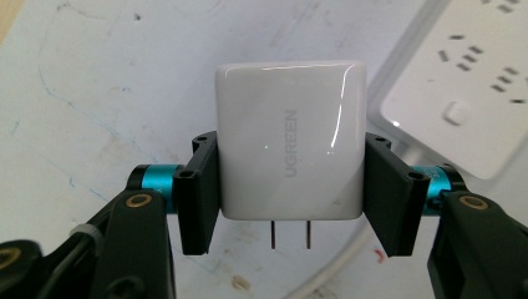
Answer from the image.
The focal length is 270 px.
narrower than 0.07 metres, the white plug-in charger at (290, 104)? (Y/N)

Y

